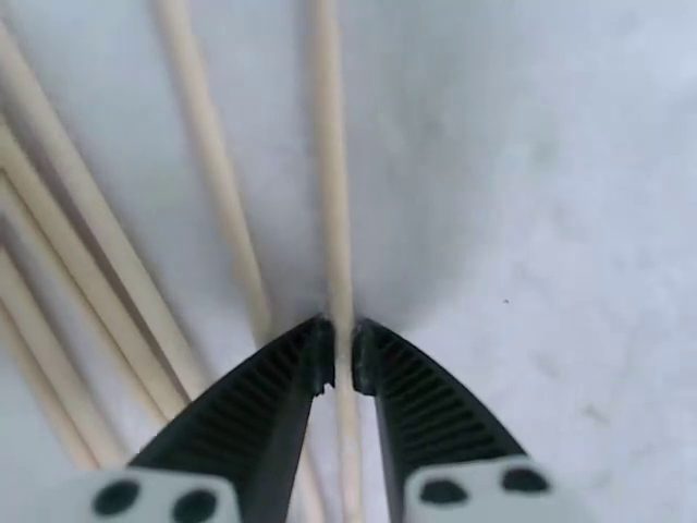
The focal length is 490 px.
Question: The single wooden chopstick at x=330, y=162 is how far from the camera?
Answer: 12.3 cm

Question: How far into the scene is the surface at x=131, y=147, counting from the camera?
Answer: 12.2 cm

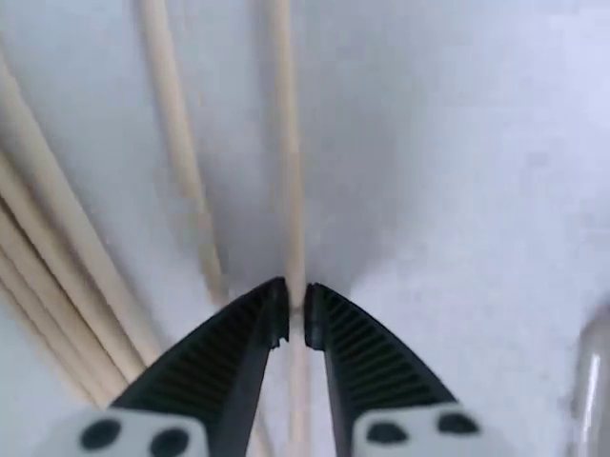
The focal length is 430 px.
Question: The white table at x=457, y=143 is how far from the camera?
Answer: 12.0 cm

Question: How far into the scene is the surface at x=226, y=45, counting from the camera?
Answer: 11.0 cm

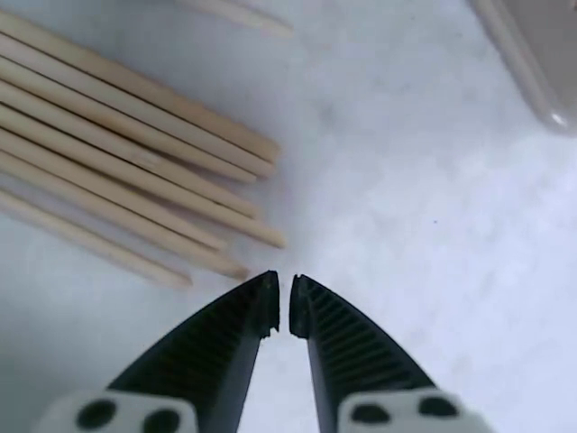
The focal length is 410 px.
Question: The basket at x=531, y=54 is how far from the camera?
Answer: 13.1 cm

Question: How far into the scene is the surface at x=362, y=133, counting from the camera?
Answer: 13.5 cm

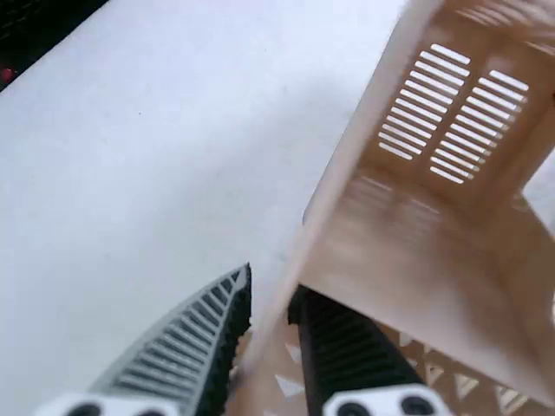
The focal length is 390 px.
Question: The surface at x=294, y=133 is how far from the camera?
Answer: 29.3 cm

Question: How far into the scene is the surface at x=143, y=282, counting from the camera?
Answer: 30.9 cm

